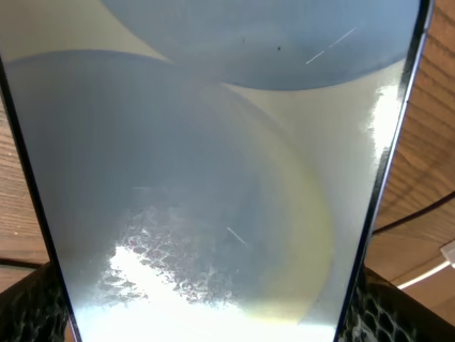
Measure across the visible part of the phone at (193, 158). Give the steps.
Real size ≈ 7.3 cm
Edge pixels: (20, 158), (391, 158)
Size in the image = 391 − 20 = 371 px
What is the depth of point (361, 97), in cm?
6.1
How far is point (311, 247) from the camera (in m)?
0.077
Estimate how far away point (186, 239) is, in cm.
7.7
